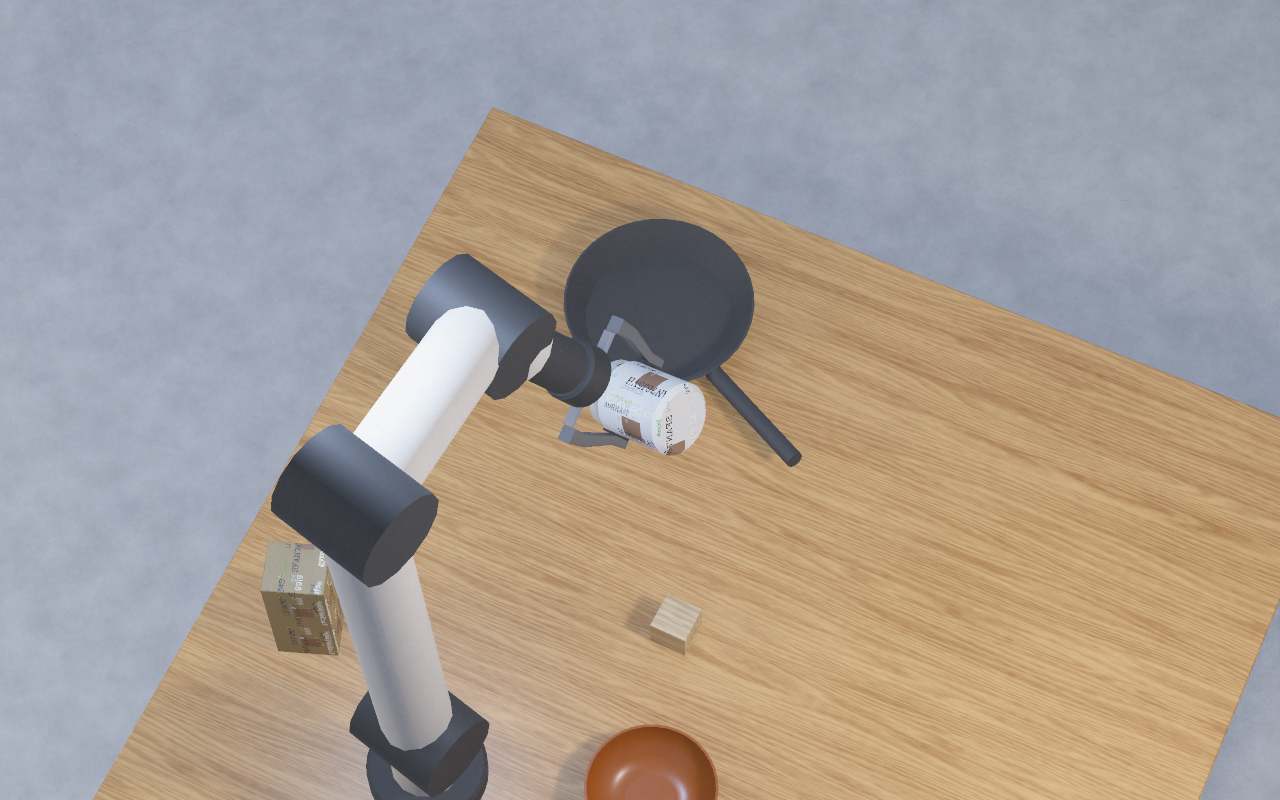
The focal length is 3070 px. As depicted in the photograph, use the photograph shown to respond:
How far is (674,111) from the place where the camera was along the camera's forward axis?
4886 mm

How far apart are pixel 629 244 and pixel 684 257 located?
7.3 centimetres

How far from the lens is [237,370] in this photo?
4.679m

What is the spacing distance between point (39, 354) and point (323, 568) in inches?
51.47

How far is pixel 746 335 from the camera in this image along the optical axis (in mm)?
3830

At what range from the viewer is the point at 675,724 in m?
3.641

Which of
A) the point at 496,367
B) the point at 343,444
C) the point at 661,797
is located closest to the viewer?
the point at 343,444

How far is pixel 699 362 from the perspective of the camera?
12.662 feet

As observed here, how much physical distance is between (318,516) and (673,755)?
867mm

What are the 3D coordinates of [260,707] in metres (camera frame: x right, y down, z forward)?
(-0.452, 0.366, 3.656)

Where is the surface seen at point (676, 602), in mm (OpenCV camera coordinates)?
(44, 242, 3663)

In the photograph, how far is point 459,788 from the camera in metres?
3.570

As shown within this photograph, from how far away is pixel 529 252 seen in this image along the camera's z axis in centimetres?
393.9

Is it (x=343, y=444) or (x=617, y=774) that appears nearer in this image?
(x=343, y=444)

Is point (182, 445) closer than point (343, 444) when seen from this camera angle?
No

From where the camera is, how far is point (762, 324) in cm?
388.8

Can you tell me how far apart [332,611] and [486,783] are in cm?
27.1
